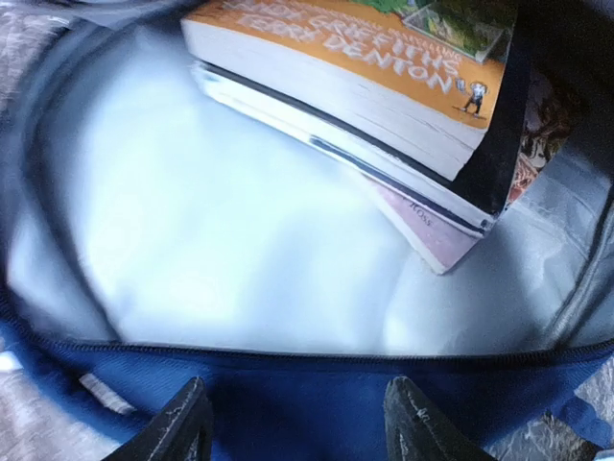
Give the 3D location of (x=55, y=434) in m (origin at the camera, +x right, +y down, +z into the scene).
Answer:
(-0.130, 0.109, 0.119)

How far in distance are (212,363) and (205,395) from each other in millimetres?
16

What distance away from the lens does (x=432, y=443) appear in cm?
6.1

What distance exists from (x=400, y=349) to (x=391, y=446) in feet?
0.151

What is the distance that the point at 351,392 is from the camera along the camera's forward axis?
10.6cm

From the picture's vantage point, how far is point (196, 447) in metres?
0.080

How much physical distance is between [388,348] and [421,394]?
48mm

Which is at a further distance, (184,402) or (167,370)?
(167,370)

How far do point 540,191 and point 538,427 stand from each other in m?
0.153

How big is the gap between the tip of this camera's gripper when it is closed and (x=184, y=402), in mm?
36

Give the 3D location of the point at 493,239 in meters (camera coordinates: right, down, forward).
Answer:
(0.096, 0.004, 0.142)

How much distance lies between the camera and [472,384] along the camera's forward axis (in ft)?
0.374

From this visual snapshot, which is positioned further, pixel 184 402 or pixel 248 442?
pixel 248 442

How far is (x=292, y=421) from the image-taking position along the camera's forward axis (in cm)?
10.3

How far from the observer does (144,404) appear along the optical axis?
10.5 centimetres

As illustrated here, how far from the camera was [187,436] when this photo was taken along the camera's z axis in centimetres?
7.4

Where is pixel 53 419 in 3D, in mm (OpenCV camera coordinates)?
(-131, 100, 122)

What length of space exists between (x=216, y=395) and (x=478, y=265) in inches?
4.92

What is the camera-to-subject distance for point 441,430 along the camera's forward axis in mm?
62

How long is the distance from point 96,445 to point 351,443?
0.425 feet

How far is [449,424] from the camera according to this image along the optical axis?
0.064 metres

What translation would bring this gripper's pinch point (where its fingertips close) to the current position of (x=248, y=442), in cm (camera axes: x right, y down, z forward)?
(-1.8, 2.3, 0.5)
